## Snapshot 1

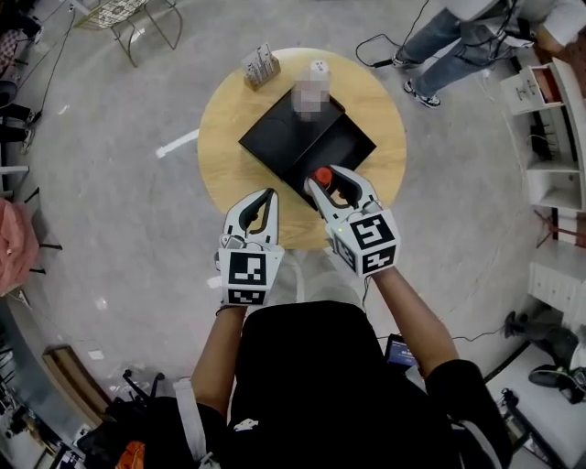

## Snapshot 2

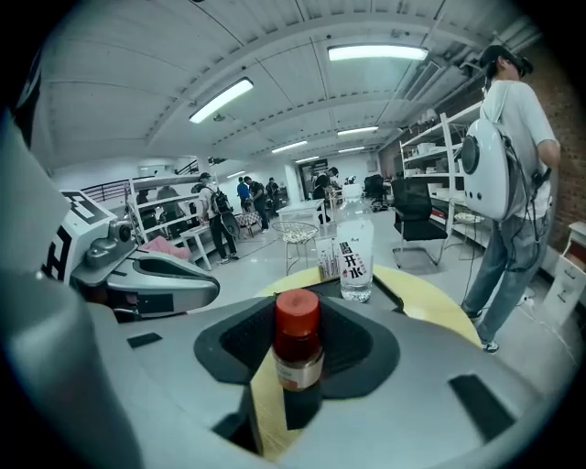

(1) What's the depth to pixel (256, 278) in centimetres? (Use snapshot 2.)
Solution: 187cm.
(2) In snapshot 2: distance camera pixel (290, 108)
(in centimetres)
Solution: 259cm.
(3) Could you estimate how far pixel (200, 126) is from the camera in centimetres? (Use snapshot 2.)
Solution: 230cm.
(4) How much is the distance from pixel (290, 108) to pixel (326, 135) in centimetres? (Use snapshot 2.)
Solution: 212cm.
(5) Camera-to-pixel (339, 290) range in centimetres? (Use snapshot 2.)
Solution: 29cm.
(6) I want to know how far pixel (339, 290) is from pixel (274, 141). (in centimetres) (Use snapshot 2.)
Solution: 528cm.
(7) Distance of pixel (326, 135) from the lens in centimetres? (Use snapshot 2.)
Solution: 427cm.
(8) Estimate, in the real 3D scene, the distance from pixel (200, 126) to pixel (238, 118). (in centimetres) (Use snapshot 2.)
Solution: 90cm.
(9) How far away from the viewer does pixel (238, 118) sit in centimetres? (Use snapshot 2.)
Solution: 254cm.
